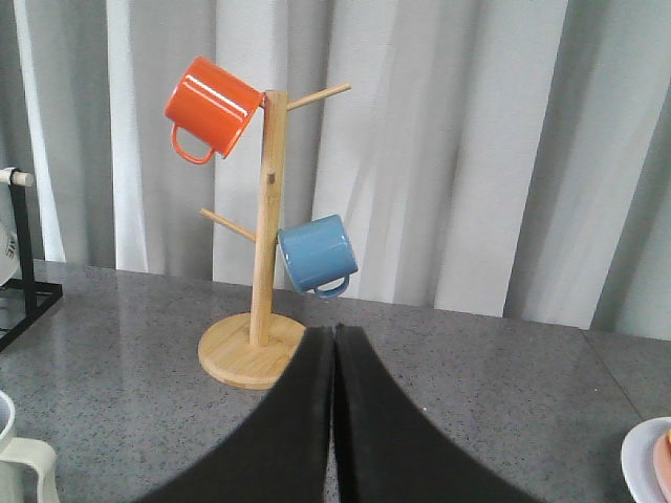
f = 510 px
The mug tree at (x=257, y=263) is at a depth of 21.5 inches.
The z-distance from the camera to the surface at (x=198, y=402) is 19.9 inches.
The distance between the lens and the surface at (x=246, y=366) is 21.6 inches.
